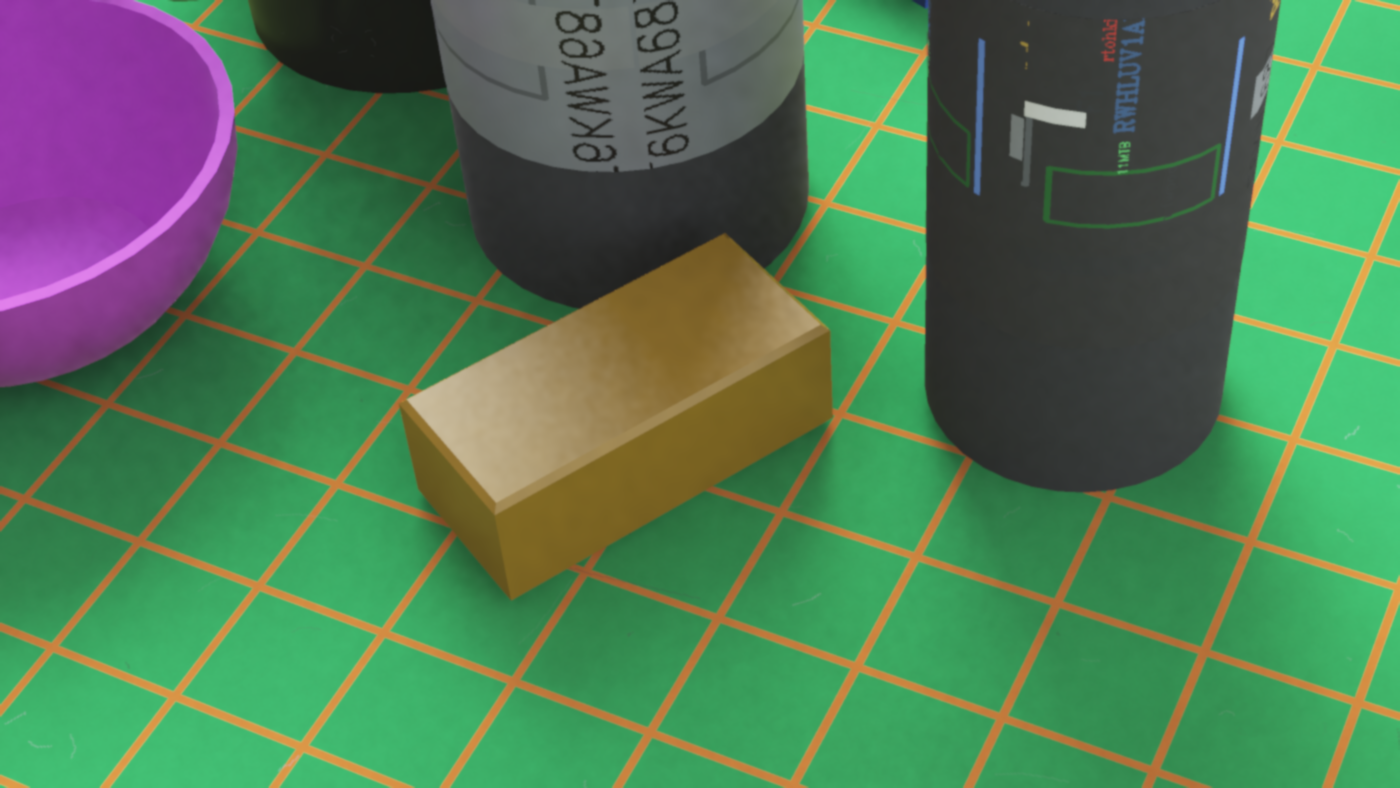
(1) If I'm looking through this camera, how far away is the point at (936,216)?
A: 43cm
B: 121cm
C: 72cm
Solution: A
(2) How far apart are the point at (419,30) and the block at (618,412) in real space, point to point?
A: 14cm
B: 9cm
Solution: A
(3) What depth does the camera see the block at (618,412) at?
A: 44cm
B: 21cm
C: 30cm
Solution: A
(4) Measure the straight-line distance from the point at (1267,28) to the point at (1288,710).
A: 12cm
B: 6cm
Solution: A
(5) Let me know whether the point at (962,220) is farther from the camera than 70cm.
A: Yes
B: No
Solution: B
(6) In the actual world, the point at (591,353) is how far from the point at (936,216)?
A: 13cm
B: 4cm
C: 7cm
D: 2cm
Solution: C
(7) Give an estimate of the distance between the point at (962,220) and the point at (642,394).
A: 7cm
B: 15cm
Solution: A
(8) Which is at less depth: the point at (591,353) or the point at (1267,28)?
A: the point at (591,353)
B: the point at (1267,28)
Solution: B
